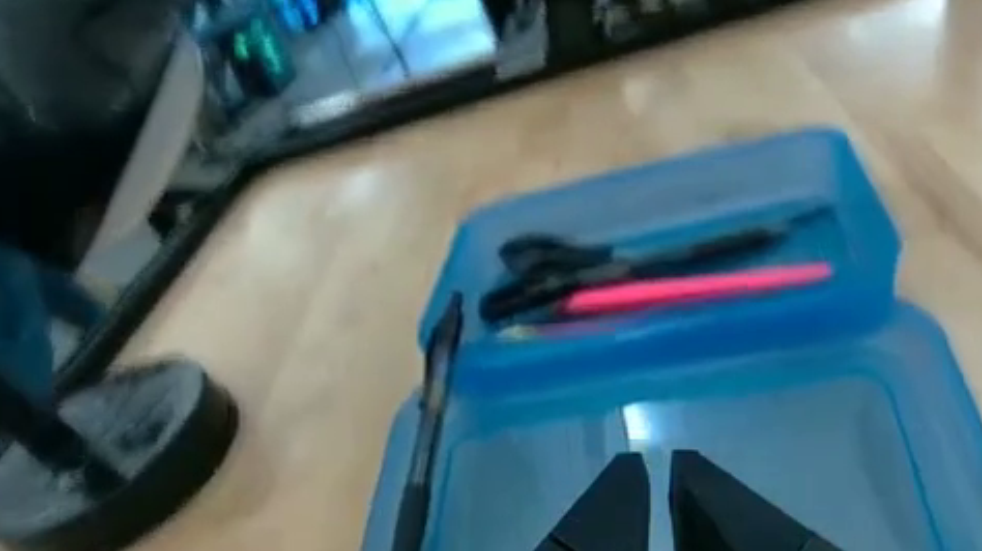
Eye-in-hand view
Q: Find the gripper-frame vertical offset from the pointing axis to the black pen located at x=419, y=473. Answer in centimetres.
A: It's 8.5 centimetres down.
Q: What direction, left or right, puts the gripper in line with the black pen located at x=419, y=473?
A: It's left for the black pen located at x=419, y=473.
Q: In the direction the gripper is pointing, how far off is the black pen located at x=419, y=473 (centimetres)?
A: Roughly 14.5 centimetres ahead of the tips.
